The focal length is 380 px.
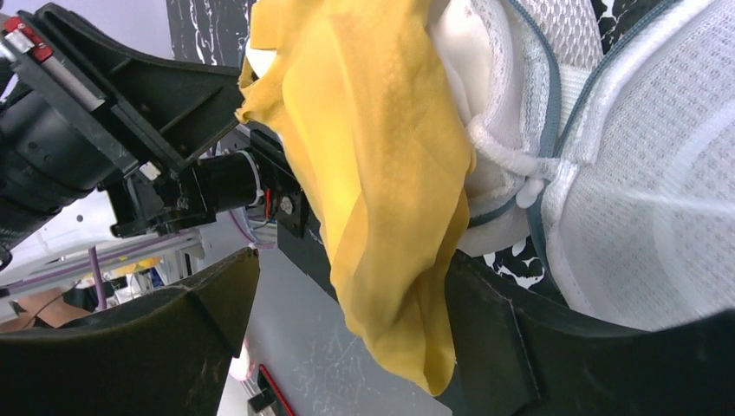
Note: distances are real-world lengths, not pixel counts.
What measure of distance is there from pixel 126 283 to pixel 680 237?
1.482 metres

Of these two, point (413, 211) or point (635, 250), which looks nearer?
point (413, 211)

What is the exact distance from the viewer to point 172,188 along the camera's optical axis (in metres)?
0.354

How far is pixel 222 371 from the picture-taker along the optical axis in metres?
0.110

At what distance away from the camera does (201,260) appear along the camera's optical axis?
77.0cm

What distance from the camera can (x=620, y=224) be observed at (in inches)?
6.46

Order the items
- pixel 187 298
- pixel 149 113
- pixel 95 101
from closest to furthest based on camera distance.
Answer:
1. pixel 187 298
2. pixel 95 101
3. pixel 149 113

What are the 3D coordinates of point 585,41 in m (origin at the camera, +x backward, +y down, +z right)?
(-0.158, -0.073, 0.092)

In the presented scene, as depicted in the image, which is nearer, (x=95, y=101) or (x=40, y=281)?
(x=95, y=101)

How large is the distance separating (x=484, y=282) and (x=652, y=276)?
0.108 metres

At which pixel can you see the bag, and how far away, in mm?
[641, 199], 156 mm

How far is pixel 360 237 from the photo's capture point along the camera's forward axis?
0.132 meters

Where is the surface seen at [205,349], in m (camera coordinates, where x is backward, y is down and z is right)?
(-0.098, 0.036, -0.043)

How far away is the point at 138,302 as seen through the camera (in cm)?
8.9

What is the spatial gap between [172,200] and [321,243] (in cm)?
14.4

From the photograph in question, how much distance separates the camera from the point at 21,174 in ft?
0.665

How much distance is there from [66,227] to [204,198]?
0.128 meters

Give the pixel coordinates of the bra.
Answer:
[509,95]

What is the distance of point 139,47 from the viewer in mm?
552
